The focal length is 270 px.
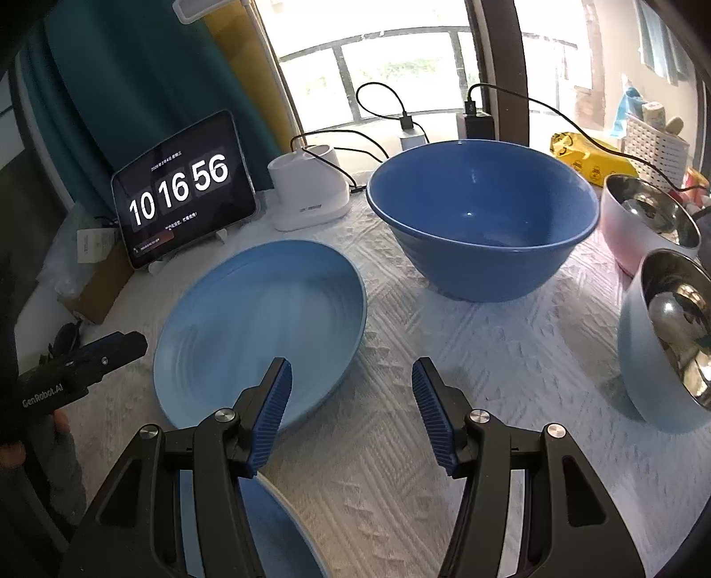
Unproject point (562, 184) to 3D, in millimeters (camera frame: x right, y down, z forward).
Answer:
(162, -82, 153)

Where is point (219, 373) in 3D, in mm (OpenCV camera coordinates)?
(-107, 67, 195)

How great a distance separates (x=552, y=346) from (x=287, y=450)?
0.608 feet

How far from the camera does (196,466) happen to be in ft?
0.17

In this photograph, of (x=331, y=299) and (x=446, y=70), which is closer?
(x=331, y=299)

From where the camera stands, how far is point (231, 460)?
0.199ft

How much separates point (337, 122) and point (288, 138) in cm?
155.2

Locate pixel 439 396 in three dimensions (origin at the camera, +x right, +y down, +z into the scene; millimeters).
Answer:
(30, 37, 86)

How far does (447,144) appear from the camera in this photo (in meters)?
0.21

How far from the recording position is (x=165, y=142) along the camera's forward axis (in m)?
0.30

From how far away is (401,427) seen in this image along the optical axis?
0.467ft

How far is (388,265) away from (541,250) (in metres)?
0.15

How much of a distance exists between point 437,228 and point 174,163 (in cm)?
37.2

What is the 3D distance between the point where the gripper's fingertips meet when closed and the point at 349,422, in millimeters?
49

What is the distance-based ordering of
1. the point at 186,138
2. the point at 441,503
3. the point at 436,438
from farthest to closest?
the point at 186,138 → the point at 441,503 → the point at 436,438

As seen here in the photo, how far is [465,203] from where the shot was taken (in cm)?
22.7

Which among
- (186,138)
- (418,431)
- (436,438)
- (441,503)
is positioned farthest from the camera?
(186,138)

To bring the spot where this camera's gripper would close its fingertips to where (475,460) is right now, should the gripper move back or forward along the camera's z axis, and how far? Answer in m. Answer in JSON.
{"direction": "back", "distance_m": 0.069}

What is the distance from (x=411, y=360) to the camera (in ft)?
0.56

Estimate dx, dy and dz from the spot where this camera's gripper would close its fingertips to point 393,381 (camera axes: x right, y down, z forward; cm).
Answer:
(2.5, 2.1, 3.4)

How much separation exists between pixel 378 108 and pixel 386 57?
1.221 ft

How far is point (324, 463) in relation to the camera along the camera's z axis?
0.14 meters

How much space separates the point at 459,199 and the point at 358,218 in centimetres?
11.9

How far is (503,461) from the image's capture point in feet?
0.18

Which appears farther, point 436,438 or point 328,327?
point 328,327

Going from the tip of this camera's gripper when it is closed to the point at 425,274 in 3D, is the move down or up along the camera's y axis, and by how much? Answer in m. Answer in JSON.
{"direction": "up", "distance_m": 0.047}

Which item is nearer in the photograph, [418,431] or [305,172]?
[418,431]
